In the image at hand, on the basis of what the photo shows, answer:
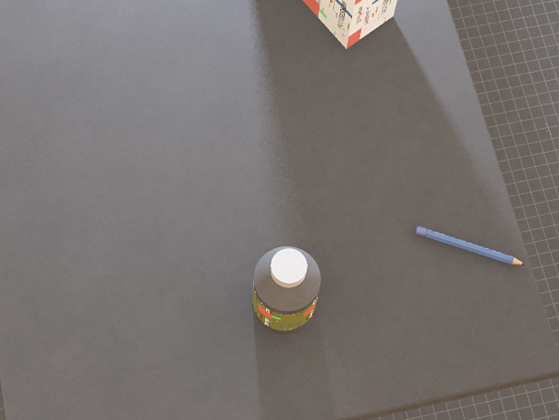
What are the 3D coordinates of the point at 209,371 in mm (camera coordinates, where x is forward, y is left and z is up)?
(1035, 63, -145)

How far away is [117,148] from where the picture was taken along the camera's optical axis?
110.7cm

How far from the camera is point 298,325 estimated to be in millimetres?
1029

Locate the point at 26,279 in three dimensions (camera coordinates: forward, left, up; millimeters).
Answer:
(1058, 233, -64)

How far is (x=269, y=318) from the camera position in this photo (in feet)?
3.315

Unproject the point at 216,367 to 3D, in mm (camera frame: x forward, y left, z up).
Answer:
(1036, 57, -142)

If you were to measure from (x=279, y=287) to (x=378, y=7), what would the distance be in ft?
1.062

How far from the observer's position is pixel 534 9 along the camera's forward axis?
215.2 cm

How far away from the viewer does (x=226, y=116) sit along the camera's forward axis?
1.123 m

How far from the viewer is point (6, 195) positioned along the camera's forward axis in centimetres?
108.6

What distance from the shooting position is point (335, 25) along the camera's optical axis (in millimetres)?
1140

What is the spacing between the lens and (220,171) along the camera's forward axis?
1.102 meters

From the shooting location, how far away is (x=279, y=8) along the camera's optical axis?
116.7cm
